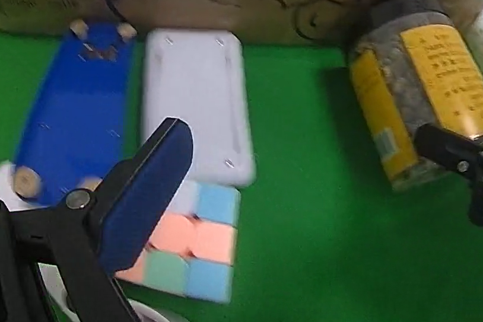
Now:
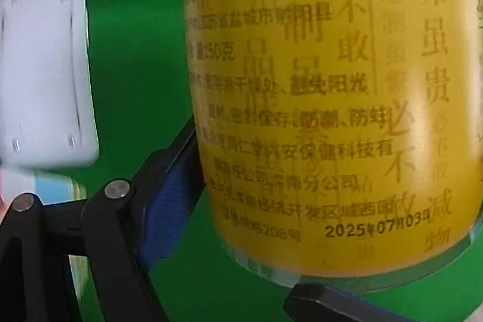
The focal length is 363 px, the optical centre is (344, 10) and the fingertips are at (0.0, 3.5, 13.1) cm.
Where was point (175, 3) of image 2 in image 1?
[325, 55]
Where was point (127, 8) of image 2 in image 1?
[277, 57]
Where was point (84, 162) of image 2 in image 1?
[241, 182]
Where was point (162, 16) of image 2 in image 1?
[311, 66]
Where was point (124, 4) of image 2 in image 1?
[275, 54]
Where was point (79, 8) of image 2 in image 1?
[235, 51]
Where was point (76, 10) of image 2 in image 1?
[232, 53]
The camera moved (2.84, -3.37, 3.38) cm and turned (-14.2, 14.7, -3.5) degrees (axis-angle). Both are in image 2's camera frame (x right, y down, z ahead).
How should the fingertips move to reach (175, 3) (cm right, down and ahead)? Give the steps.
Same point in image 1: (325, 55)
Lens distortion: too large to triangulate
Depth by eye ≈ 24.4 cm
Right of the camera ≈ -12.3 cm
Down from the camera ≈ -0.6 cm
Offset = (right, down, depth) − fingertips = (-12.3, -0.6, 24.4) − (0.0, 3.5, 13.1) = (-12.3, -4.1, 11.3) cm
Between the fingers? no
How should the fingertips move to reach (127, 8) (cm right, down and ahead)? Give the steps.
Same point in image 1: (277, 57)
Lens distortion: significant, but it mostly cancels in the depth
Corrected for the turn = (277, 57) rotated by (14.2, -14.7, 3.5) degrees = (173, -41)
Parallax in y = -41 − 8 = -49 px
Pixels from centre = -41 − 10 = -51 px
Depth = (focal length × move down − pixels from centre × move ahead) / parallax = (363 × (-3.37) − (-51) × 3.38) / (-49) = (-1223.31 − (-172.38)) / (-49) = -1050.93 / (-49) = 21.4 cm
Right of the camera ≈ -14.7 cm
Down from the camera ≈ -0.2 cm
Offset = (right, down, depth) − fingertips = (-14.7, -0.2, 21.4) − (0.0, 3.5, 13.1) = (-14.7, -3.7, 8.3) cm
Between the fingers? no
